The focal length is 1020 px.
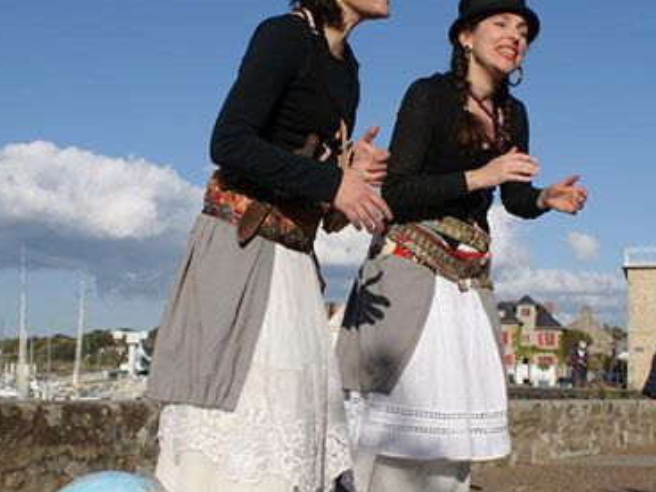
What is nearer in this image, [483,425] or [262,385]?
[262,385]

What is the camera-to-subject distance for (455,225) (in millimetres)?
4295

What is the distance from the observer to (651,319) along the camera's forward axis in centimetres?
6662

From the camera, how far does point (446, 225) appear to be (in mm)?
4282

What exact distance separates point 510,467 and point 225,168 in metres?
8.09

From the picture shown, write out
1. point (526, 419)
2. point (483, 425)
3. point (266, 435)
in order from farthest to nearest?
point (526, 419) → point (483, 425) → point (266, 435)

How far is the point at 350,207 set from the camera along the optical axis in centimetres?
318

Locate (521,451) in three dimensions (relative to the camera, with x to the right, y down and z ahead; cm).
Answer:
(217, 231, 1124)

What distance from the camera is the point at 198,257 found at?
11.6 ft

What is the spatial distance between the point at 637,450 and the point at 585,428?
2036 mm

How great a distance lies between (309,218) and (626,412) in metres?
13.4

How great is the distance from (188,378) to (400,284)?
1166 mm

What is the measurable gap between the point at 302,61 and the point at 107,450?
3.80 metres

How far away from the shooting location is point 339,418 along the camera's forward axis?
144 inches

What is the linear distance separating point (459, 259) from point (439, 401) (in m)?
0.63

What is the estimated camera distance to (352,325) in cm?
433

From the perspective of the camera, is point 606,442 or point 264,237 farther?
point 606,442

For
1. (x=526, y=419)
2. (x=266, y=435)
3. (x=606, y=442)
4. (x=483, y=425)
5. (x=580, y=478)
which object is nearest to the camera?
(x=266, y=435)

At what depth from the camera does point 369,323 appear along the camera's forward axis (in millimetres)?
4213

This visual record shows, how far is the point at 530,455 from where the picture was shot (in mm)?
11477

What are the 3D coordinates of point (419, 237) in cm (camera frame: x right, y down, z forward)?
(39, -3, 426)

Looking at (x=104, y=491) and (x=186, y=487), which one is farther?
(x=186, y=487)

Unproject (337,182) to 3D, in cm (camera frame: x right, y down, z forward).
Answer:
(3, -20, 323)
